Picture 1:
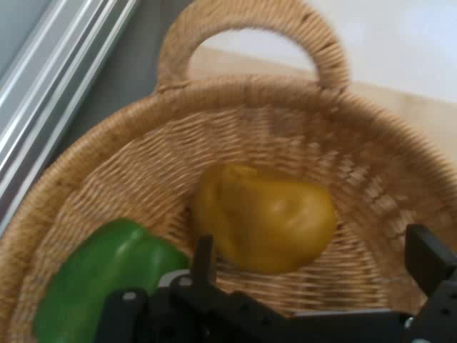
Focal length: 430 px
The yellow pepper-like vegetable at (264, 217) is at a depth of 235 mm.
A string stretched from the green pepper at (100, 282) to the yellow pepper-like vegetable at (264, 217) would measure 90 mm.
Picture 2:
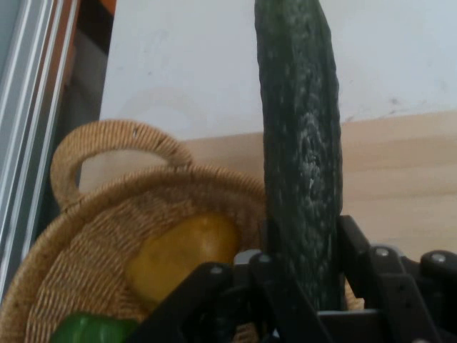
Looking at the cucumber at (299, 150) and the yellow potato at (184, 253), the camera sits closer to the cucumber.
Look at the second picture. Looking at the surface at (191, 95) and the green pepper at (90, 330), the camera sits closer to the green pepper at (90, 330).
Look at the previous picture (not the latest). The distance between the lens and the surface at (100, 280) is 216 mm.
